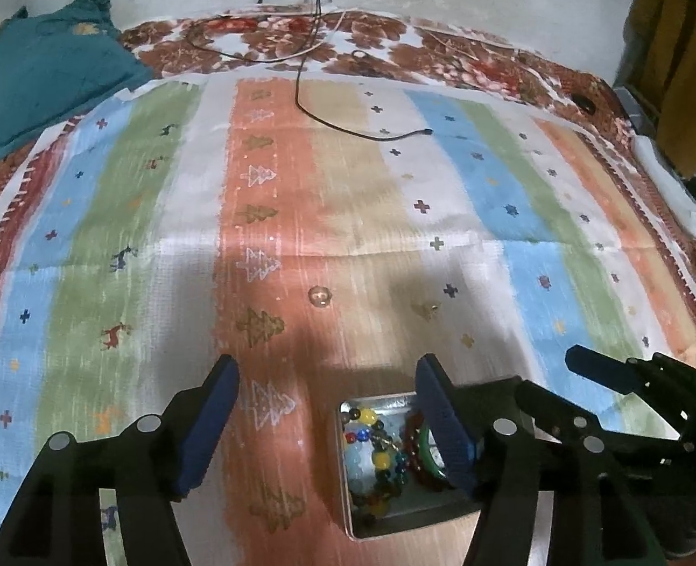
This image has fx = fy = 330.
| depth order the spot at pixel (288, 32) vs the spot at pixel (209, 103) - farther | The spot at pixel (288, 32). |
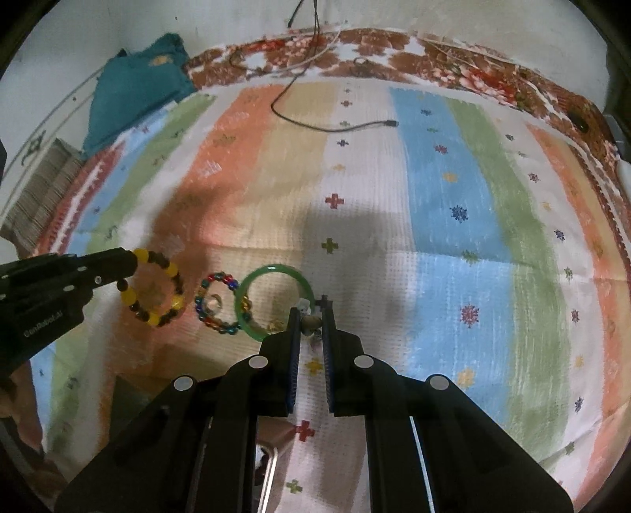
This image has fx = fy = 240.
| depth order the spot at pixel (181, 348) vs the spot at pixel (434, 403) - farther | The spot at pixel (181, 348). |
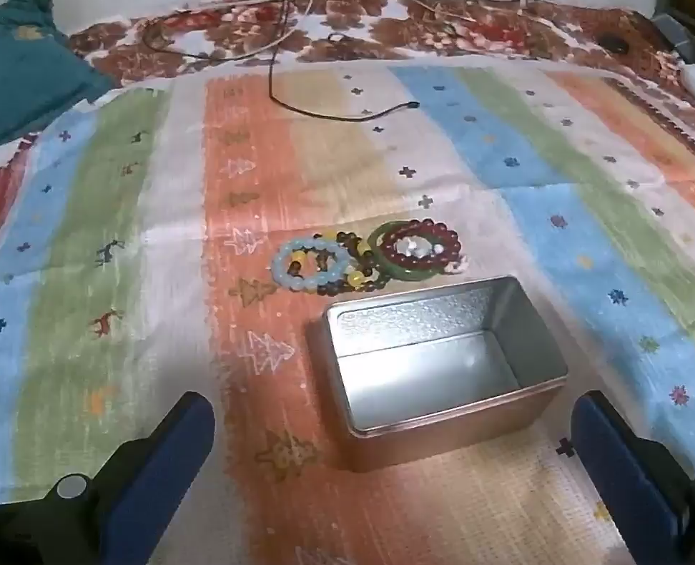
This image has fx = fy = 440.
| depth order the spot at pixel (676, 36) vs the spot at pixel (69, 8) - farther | The spot at pixel (676, 36). |
